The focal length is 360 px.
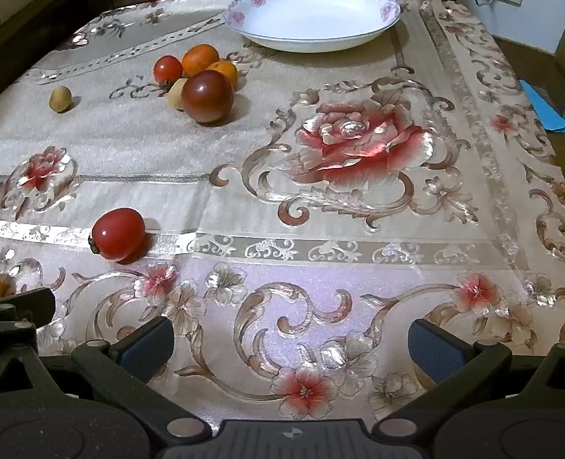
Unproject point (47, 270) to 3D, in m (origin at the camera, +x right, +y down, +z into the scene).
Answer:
(-0.160, 0.028, 0.208)

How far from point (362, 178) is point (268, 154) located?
6.7 centimetres

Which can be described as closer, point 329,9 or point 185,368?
point 185,368

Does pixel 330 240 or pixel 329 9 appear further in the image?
pixel 329 9

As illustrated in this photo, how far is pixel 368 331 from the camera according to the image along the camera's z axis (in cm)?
17.4

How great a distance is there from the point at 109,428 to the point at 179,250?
165mm

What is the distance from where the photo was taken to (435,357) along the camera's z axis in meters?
0.103

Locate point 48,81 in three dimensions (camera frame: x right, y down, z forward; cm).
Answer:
(-28.4, -17.8, 34.3)

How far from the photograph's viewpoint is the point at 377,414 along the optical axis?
0.150 meters

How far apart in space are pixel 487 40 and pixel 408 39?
10.8 centimetres

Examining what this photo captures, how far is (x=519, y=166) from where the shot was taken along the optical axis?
223 mm

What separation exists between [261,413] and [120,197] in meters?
0.173

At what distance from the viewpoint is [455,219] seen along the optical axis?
20.5cm

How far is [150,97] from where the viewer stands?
0.304 metres

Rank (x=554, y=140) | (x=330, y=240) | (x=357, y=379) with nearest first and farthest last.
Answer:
(x=357, y=379) → (x=330, y=240) → (x=554, y=140)

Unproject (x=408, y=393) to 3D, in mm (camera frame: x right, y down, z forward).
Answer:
(60, 79, 154)

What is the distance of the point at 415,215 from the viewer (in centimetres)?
21.0

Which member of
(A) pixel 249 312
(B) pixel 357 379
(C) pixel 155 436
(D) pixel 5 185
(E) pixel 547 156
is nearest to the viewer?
(C) pixel 155 436

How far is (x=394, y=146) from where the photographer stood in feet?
0.798

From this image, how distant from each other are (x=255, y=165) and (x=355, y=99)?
104mm

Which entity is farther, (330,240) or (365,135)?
(365,135)

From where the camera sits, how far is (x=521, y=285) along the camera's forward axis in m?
0.175

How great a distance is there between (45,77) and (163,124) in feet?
0.746
